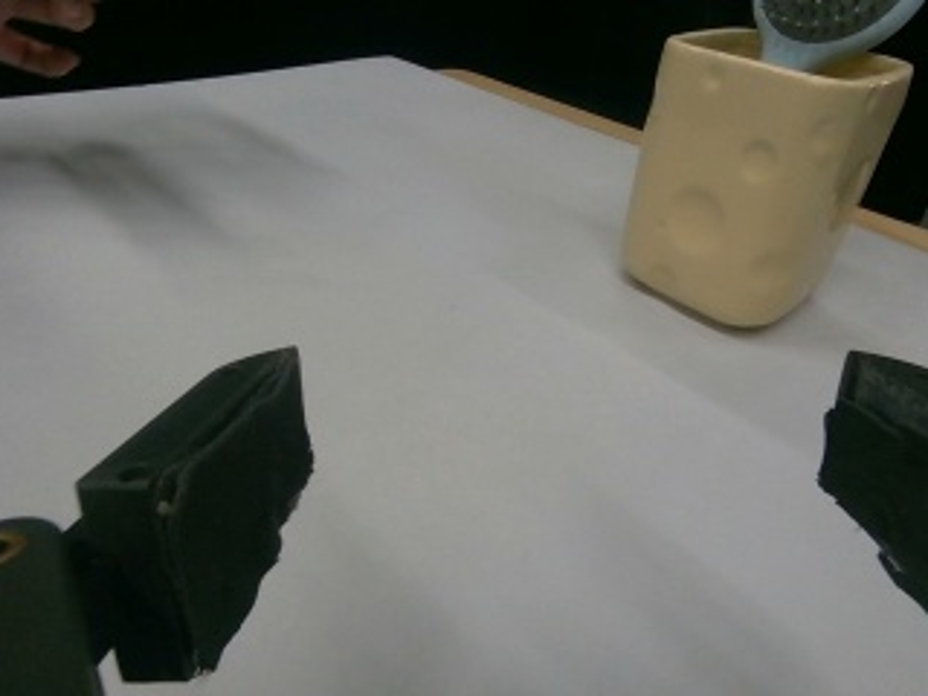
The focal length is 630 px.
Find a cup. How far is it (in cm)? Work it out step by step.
Position in the image: (758, 181)
Endpoints: (723, 326), (785, 69)
Size in pixels = √((785 − 723)² + (326 − 69)²) = 264 px
Physical size ≈ 10.7 cm
Depth = focal length × physical size / size in pixels = 630 × 10.7 / 264 = 25.5 cm
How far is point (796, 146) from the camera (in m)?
0.232
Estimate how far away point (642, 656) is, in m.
0.160
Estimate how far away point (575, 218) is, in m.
0.373
